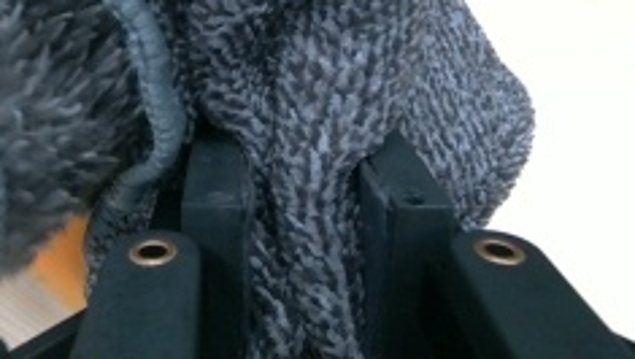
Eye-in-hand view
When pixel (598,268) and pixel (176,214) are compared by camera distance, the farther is pixel (598,268).
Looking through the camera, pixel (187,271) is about 7 centimetres away.
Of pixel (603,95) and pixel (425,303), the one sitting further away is pixel (603,95).
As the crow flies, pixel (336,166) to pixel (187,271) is 3 centimetres.
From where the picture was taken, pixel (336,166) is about 8 centimetres away.
